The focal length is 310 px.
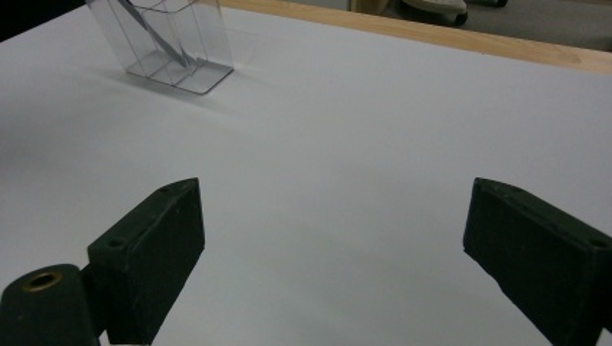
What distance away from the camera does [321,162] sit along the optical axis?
0.853ft

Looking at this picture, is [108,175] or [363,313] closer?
[363,313]

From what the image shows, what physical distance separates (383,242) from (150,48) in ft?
0.943

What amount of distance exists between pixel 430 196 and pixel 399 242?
0.048 meters

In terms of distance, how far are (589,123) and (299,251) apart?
27.6cm

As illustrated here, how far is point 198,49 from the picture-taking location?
304mm

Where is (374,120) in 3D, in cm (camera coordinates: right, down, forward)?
(6.4, -4.8, 29.0)

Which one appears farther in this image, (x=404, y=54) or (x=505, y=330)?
(x=404, y=54)

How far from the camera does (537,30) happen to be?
155.7cm

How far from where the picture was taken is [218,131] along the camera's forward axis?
11.51 inches

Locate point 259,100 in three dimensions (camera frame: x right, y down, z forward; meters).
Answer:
(-0.047, -0.074, 0.321)

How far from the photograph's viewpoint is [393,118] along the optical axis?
290mm

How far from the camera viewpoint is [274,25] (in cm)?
42.8

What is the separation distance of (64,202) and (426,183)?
28.5 centimetres

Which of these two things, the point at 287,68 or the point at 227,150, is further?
the point at 287,68

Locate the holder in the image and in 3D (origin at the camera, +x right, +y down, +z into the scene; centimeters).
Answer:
(169,43), at (-12.7, -12.1, 29.3)

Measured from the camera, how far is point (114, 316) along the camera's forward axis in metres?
0.061

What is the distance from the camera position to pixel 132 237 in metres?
0.063
